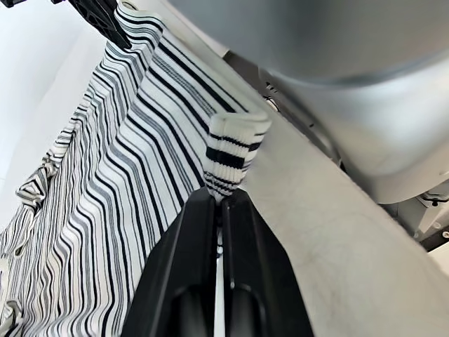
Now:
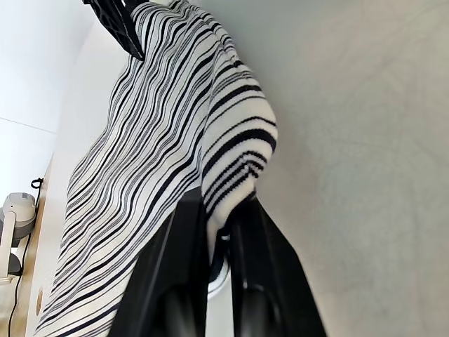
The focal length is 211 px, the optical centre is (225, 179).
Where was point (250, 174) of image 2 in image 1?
moved
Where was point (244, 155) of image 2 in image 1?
moved
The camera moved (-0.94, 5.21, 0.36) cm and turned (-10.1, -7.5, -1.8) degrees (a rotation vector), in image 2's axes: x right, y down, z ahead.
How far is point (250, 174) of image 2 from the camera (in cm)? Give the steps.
In image 1: it moved, so can't triangulate
Estimated depth ≈ 6.8 cm
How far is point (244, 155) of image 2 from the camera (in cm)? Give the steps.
In image 1: it moved, so can't triangulate
Estimated depth ≈ 7.0 cm
